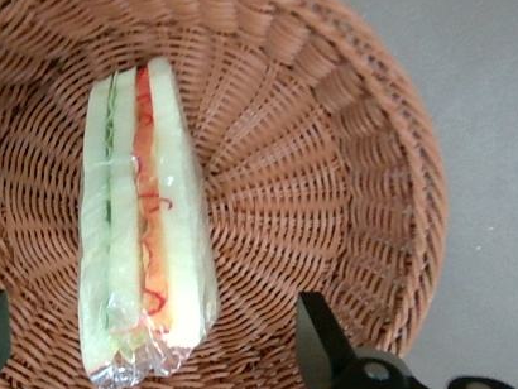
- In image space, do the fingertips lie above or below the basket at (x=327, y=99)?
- In the photo, the fingertips are below the basket at (x=327, y=99).
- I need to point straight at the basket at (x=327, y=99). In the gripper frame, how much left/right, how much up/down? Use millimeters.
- Go 87mm to the right and 58mm up.
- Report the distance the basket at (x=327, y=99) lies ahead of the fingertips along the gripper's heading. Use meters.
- It's 0.117m.
